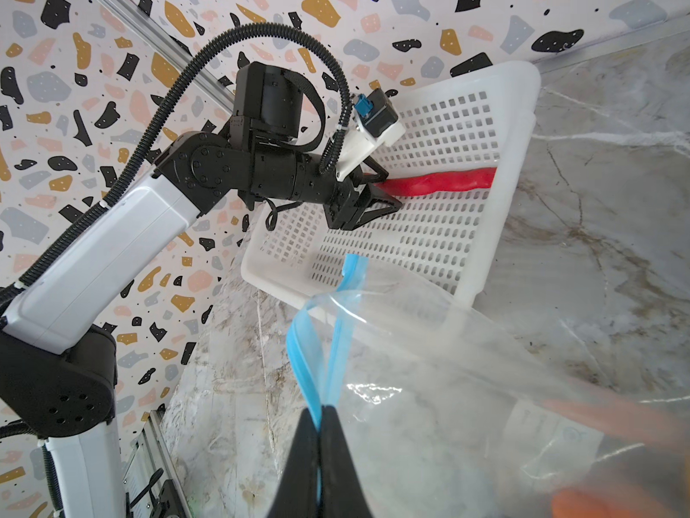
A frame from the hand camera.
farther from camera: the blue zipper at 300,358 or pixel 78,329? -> Pixel 78,329.
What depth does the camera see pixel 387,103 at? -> 11.7 inches.
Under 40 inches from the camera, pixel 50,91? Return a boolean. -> True
